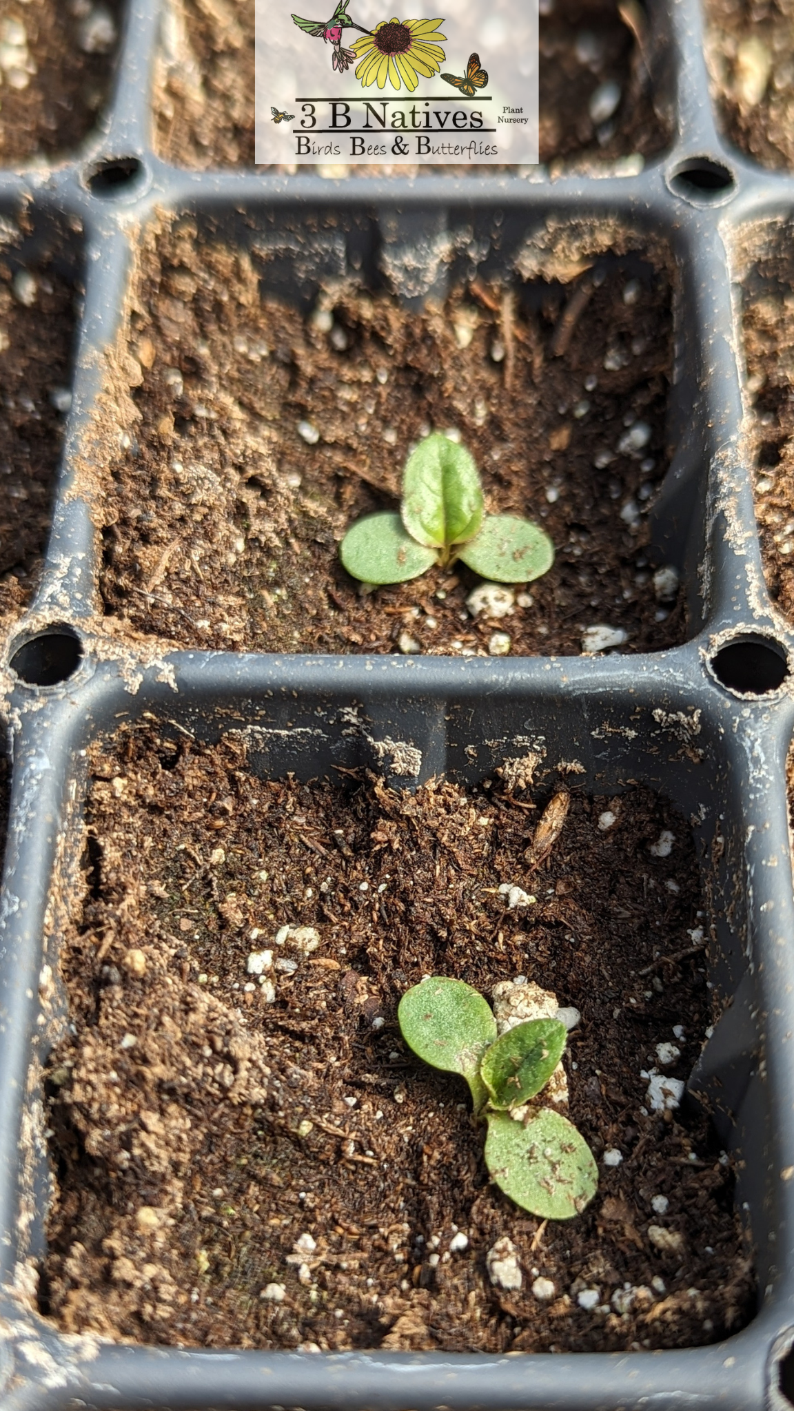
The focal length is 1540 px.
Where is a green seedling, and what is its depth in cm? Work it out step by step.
Position in the image: (502, 1090)
Edge pixels: (431, 980), (581, 1211)
Apparent size = sqrt((581 - 431)**2 + (1211 - 980)**2) = 275 px
Physical size ~ 2.0 cm
Distance = focal length * physical size / apparent size = 1540 * 2.0 / 275 = 11.2 cm
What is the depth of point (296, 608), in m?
0.137
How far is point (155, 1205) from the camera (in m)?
0.106
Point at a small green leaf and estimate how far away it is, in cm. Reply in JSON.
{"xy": [448, 1027], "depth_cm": 11.4}
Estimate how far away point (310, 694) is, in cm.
12.2
